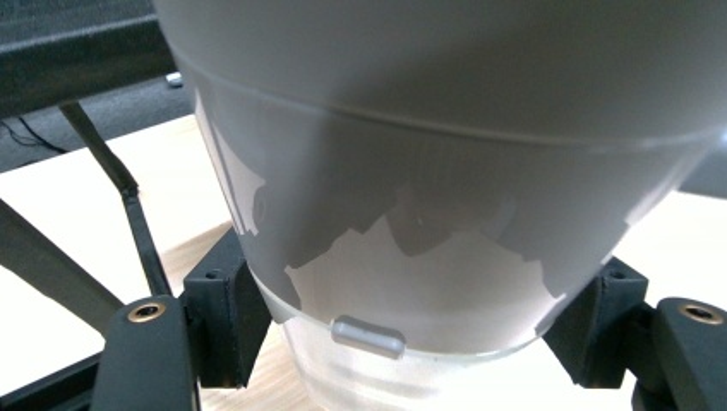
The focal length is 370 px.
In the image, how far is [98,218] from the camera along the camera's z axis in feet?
1.19

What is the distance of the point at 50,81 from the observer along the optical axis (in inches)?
3.62

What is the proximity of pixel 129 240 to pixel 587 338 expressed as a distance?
38.4 cm

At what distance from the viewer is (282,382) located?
0.26 metres

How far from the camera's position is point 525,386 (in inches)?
10.60

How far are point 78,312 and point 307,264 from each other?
0.14 meters

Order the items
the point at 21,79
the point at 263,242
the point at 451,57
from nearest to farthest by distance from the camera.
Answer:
the point at 451,57
the point at 263,242
the point at 21,79

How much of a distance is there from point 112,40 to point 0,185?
1.405 feet

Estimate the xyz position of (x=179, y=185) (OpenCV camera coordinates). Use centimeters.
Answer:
(-19.6, -2.1, 39.4)

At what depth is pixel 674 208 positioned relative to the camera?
1.261ft

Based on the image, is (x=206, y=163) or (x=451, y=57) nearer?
(x=451, y=57)

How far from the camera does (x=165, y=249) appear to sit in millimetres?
344

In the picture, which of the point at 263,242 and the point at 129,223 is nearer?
the point at 263,242

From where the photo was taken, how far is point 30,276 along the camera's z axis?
5.09 inches

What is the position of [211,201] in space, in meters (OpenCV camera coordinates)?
(-0.156, -0.005, 0.381)

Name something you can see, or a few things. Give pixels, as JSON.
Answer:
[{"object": "cup", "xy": [444, 172]}]

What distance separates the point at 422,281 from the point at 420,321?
1.0 cm

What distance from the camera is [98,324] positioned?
0.15 meters
